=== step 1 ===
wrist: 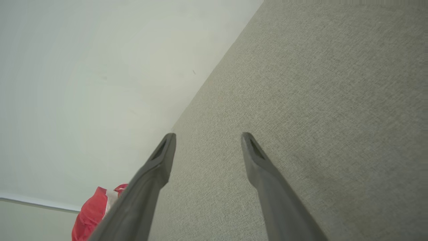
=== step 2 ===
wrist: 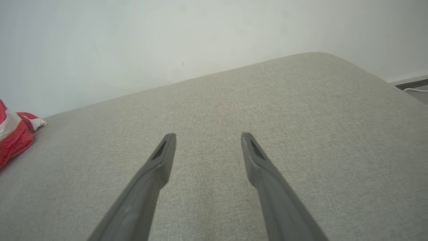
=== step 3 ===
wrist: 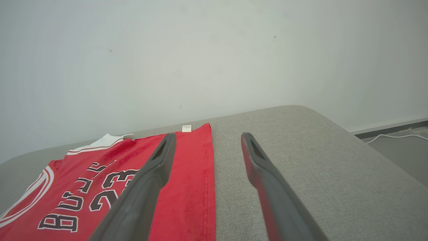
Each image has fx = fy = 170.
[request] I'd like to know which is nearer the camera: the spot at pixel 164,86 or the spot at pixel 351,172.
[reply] Checking the spot at pixel 164,86 against the spot at pixel 351,172, the one with less depth is the spot at pixel 351,172.
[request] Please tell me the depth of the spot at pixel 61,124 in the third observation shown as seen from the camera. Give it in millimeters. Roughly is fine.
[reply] The z-distance from the camera to the spot at pixel 61,124 in the third observation shown is 638 millimeters.
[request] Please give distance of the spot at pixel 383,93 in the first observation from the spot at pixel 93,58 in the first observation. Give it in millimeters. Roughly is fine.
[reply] The spot at pixel 93,58 in the first observation lies at a distance from the spot at pixel 383,93 in the first observation of about 665 millimeters.
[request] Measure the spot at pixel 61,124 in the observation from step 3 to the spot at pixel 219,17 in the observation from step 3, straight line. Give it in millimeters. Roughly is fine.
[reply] As the crow flies, the spot at pixel 61,124 in the observation from step 3 to the spot at pixel 219,17 in the observation from step 3 is 727 millimeters.
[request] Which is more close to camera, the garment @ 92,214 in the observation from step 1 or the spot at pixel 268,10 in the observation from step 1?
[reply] Of the garment @ 92,214 in the observation from step 1 and the spot at pixel 268,10 in the observation from step 1, the lower depth value goes to the spot at pixel 268,10 in the observation from step 1.
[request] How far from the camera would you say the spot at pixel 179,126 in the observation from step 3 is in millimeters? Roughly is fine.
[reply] The depth at the spot at pixel 179,126 in the observation from step 3 is 500 millimeters.
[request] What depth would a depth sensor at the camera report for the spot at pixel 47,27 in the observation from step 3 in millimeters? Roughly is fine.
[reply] The spot at pixel 47,27 in the observation from step 3 sits 490 millimeters from the camera.
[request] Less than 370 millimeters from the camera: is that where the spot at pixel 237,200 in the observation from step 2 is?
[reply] Yes
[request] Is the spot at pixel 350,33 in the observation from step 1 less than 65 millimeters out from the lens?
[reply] No
